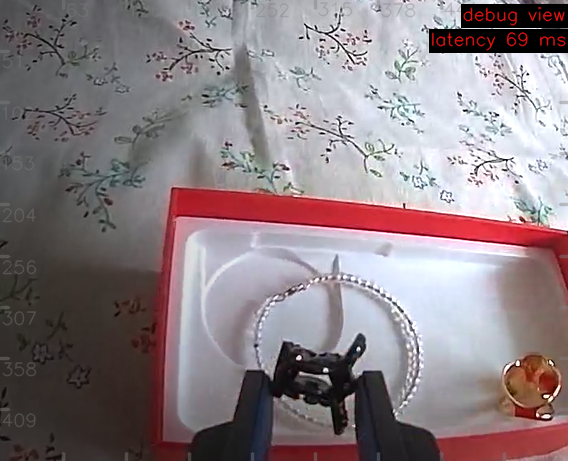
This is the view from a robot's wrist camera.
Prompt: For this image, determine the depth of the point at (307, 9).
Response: 36.4 cm.

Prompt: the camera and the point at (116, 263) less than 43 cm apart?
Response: Yes.

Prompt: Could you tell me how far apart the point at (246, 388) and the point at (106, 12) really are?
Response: 31.5 cm.

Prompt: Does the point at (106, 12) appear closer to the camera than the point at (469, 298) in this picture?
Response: No.

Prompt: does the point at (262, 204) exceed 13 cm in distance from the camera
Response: Yes.

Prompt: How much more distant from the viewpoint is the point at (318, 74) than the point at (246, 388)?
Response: 24.2 cm.

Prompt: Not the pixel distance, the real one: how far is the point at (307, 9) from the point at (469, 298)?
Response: 26.6 cm.

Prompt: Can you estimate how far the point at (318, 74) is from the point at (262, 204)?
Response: 19.8 cm.

